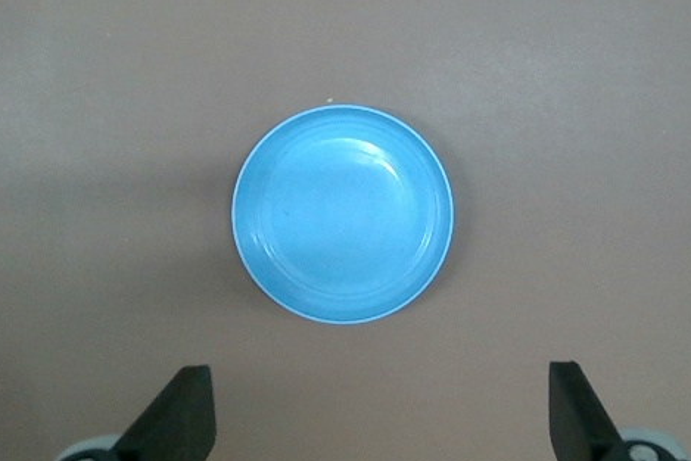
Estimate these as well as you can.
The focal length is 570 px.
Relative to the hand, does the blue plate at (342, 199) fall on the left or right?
Left
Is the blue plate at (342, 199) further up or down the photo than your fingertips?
Up
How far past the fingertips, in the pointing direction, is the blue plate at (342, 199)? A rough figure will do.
Roughly 14 in
